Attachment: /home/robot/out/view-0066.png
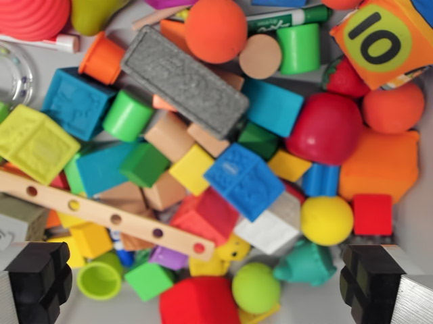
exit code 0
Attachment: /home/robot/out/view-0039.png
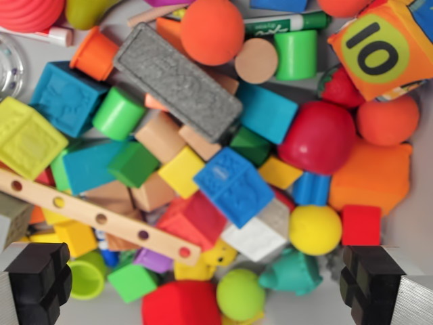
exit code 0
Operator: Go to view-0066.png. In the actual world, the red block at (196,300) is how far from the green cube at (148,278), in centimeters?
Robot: 6.9 cm
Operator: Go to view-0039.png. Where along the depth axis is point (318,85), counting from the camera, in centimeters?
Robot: 36.7 cm
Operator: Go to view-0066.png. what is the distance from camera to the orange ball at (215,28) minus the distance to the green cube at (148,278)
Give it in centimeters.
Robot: -13.4 cm
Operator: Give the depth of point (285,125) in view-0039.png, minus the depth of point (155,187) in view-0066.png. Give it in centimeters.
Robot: -6.0 cm
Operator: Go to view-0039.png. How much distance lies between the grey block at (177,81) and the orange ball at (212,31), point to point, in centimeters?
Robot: 5.9 cm
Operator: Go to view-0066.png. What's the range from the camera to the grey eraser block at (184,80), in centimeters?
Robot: 34.2 cm
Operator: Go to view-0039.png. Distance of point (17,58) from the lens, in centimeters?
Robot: 38.6 cm
